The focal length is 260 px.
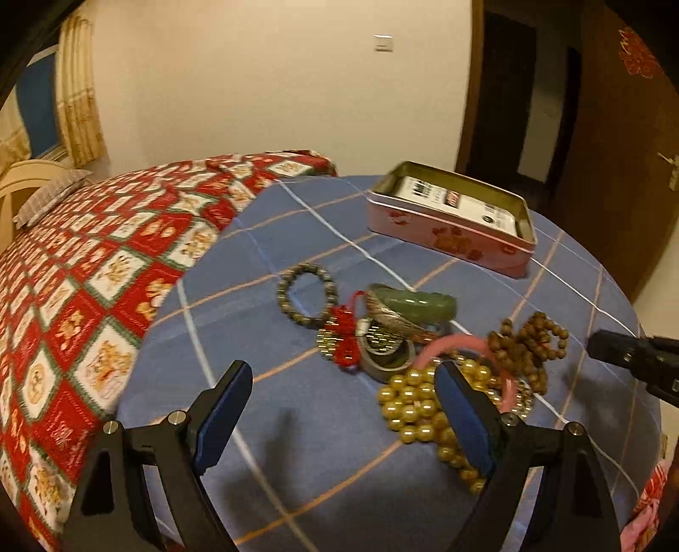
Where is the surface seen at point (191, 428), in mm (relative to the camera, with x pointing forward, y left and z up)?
(65, 48, -43)

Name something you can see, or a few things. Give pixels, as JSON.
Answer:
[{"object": "gold bead string", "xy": [416, 408]}, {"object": "wooden door", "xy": [628, 149]}, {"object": "dark bead bracelet", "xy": [307, 299]}, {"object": "green stone bangle", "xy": [411, 306]}, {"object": "red patterned bedspread", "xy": [106, 263]}, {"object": "brown wooden bead string", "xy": [526, 344]}]

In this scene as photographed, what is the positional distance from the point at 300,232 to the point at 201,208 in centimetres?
18.6

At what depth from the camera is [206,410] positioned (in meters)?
0.074

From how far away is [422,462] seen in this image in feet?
0.410

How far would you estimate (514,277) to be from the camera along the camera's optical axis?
0.802 ft

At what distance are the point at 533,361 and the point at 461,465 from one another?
0.283 feet

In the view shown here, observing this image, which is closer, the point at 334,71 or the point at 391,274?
the point at 391,274

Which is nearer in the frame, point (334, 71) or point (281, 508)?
point (281, 508)

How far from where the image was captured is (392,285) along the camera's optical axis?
235 millimetres

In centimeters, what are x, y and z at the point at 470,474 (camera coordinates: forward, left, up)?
(10.9, -7.3, -10.4)

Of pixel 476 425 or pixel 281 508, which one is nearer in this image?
pixel 476 425

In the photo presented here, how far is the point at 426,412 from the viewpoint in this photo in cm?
13.5

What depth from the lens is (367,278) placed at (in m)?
0.241

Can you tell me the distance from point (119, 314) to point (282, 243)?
0.663 feet

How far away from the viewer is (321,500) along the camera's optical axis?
0.107m

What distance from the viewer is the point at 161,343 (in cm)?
17.0

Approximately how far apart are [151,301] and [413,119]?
140.3 centimetres
